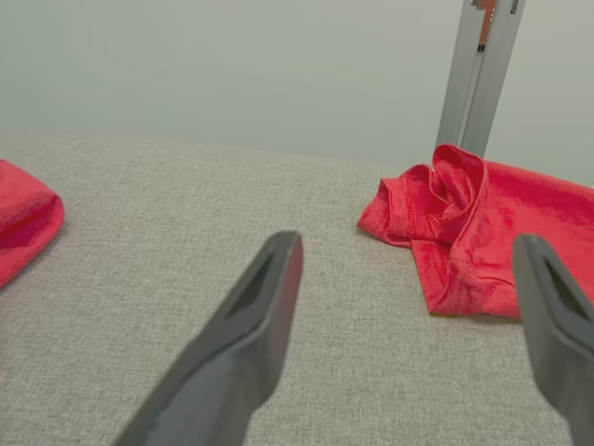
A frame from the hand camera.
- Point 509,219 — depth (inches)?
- 12.5 in
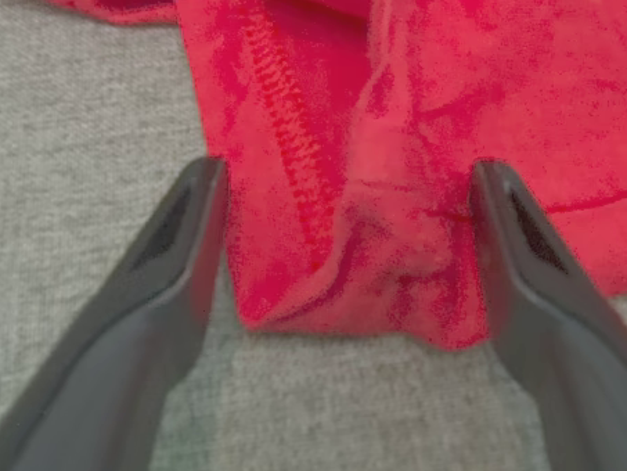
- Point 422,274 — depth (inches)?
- 3.8 in
